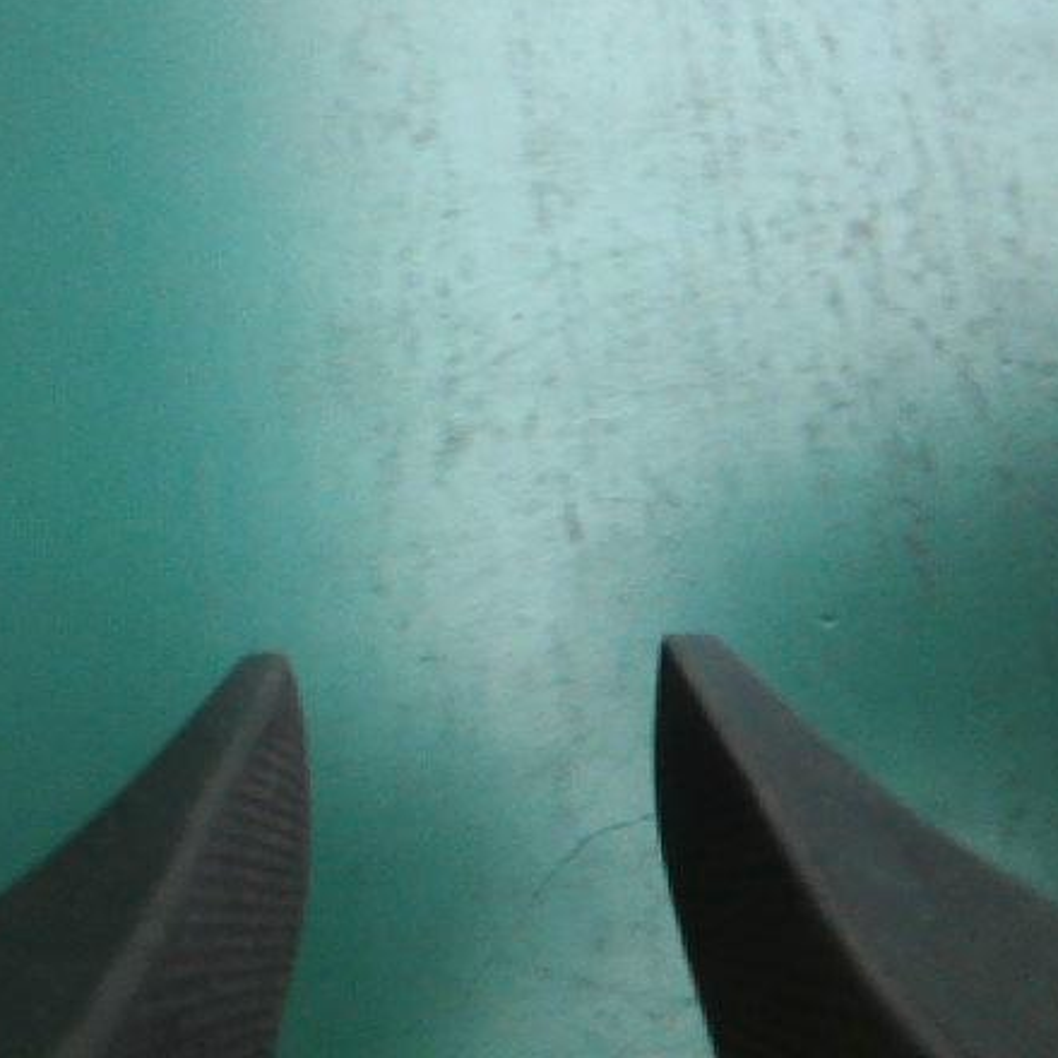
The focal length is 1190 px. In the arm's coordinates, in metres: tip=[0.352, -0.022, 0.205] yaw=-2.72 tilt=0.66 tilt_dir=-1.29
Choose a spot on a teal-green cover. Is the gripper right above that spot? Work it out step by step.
Teal-green cover: pixel (667, 263)
Where the gripper would land: (407, 754)
Gap right in the image ≈ 0.065 m
Gap up in the image ≈ 0.112 m
Image right, in the arm's axes = (cos(yaw), sin(yaw)) = (cos(-2.72), sin(-2.72)) = (-0.912, -0.409)
Image up, in the arm's axes = (-sin(yaw), cos(yaw)) = (0.409, -0.912)
Move = gap right * image right + gap up * image up = 0.065 * (-0.912, -0.409) + 0.112 * (0.409, -0.912) = (-0.013, -0.129) m
Goal = tip + move = (0.352, -0.022) + (-0.013, -0.129) = (0.339, -0.151) m
Length of the move = sqrt((-0.013)^2 + (-0.129)^2) = 0.130 m
Lined up (within 0.02 m)? 0.130 >= 0.02, so no
